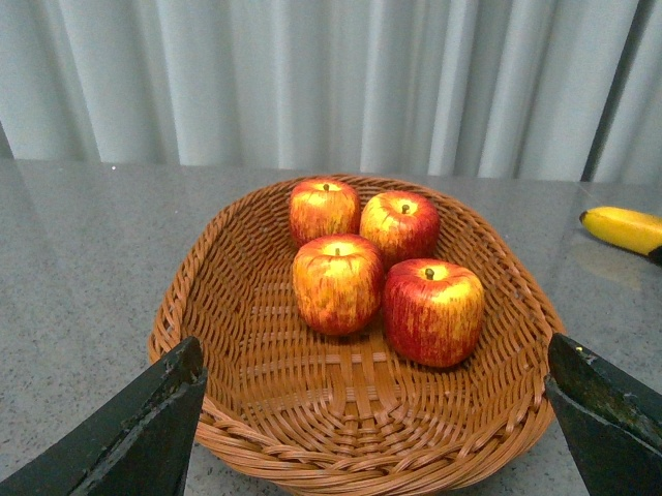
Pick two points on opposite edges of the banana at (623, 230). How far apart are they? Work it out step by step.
Actual size ≈ 4.0 cm
Edges: (618, 245), (632, 211)
Apparent size = √((632 - 618)² + (245 - 211)²) = 37 px
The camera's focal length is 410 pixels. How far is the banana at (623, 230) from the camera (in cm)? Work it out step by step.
Depth = focal length × actual size / apparent size = 410 × 4.0 / 37 = 44.3 cm
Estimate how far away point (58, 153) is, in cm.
69.3
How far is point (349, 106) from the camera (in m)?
0.633
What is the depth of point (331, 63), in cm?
60.9
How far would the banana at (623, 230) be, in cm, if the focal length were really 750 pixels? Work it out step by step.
Depth = focal length × actual size / apparent size = 750 × 4.0 / 37 = 81.1 cm
